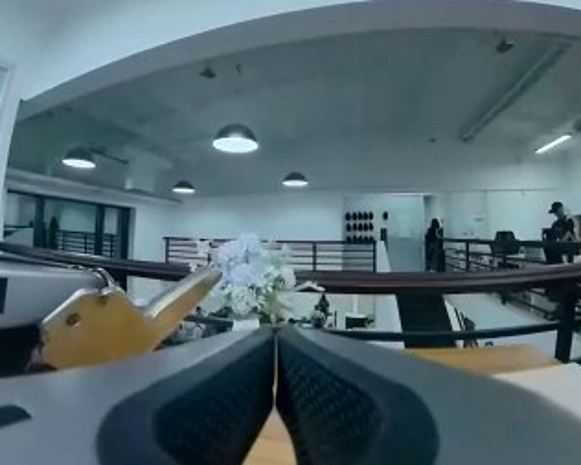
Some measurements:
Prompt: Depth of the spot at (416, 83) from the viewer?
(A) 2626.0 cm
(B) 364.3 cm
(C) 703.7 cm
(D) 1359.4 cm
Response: B

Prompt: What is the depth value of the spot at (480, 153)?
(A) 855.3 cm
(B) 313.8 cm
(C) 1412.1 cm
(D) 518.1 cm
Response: D

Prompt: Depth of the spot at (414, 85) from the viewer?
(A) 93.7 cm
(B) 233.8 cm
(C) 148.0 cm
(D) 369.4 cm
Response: D

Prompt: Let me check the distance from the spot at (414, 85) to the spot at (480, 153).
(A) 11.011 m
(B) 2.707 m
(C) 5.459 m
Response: B

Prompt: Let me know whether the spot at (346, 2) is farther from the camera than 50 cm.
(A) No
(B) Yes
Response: B

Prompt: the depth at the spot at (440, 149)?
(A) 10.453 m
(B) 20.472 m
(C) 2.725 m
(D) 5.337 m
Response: D

